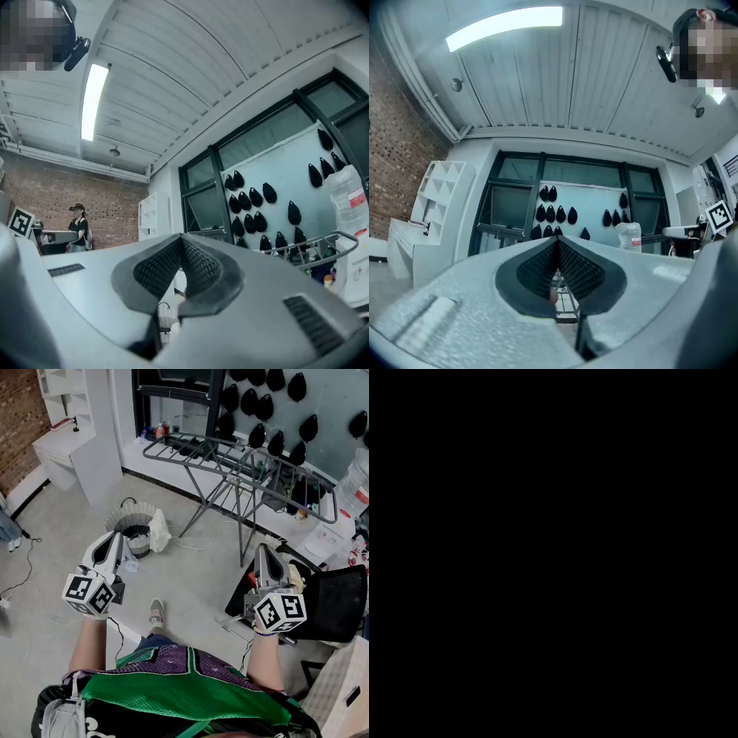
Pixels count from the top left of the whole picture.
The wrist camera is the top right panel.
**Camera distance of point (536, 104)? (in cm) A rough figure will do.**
Around 150cm

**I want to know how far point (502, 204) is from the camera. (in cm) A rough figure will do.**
Around 194cm

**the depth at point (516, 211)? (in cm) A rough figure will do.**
Around 190cm

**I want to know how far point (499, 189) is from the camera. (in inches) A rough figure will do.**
Around 78in

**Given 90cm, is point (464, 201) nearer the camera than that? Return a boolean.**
False

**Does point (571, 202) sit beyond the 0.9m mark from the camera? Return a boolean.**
True

